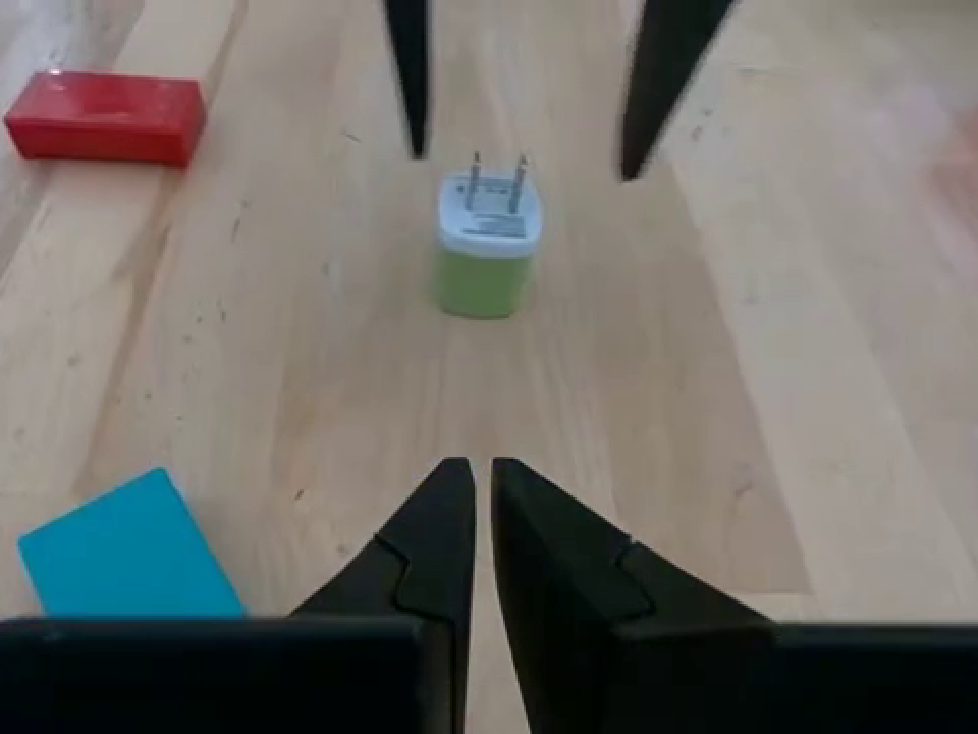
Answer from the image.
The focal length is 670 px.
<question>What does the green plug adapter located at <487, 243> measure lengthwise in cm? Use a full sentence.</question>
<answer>Tip to tip, the green plug adapter located at <487, 243> measures about 4.6 cm.</answer>
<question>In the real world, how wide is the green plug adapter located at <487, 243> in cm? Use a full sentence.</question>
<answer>Width-wise, the green plug adapter located at <487, 243> comes in at 2.9 cm.</answer>
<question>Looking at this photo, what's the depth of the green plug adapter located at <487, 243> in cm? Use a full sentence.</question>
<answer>The green plug adapter located at <487, 243> appears at a camera distance of 18.9 cm.</answer>
